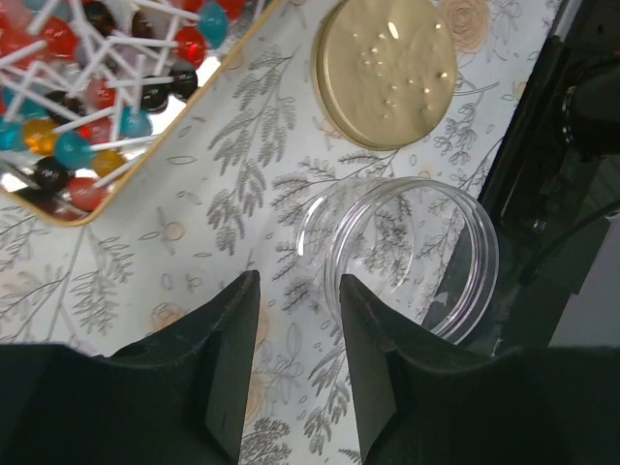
i need the depth for the spot at pixel 193,338
Report lengths in mm. Spell it out.

Eighty-three millimetres

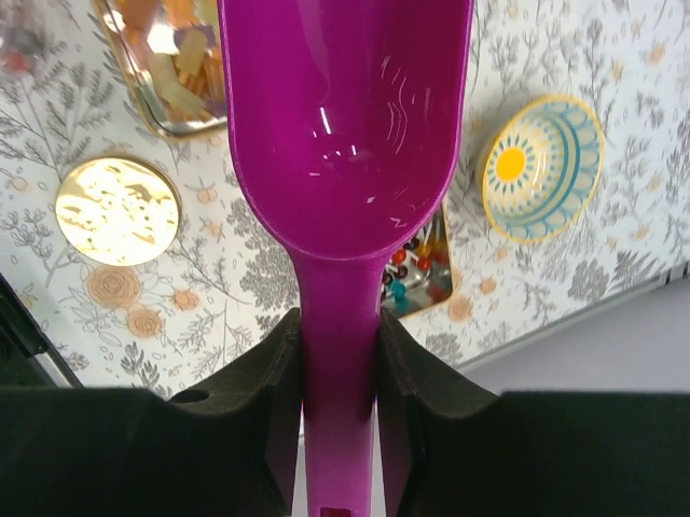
i need the depth for the spot at pixel 50,136
Report lengths in mm. Spell it out.

Two hundred eighty-nine millimetres

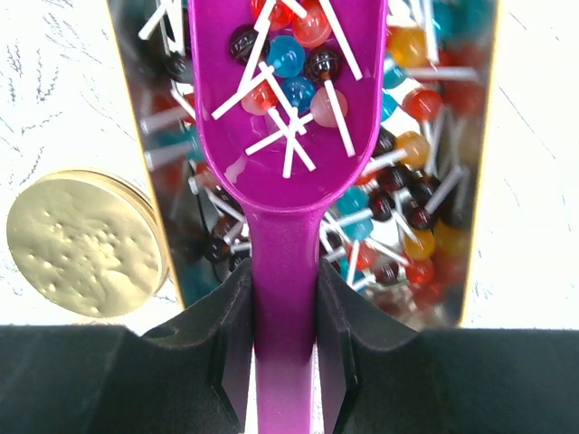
i need the depth for the spot at pixel 193,17
Report lengths in mm. Spell it out.

One hundred three millimetres

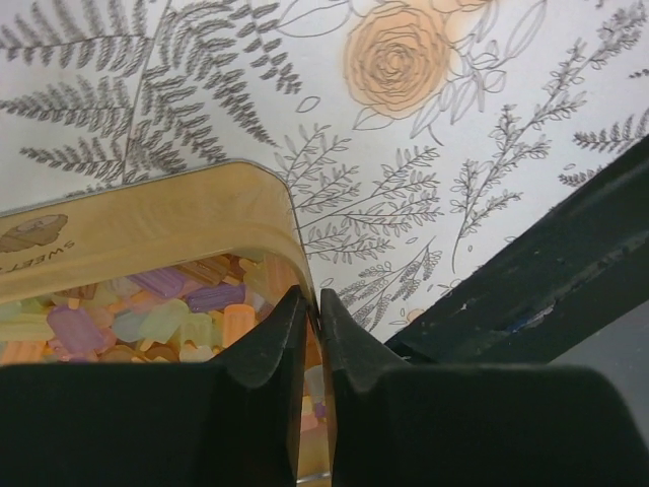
i need the depth for the spot at pixel 152,181
Report lengths in mm. Spell it out.

One hundred fifty-six millimetres

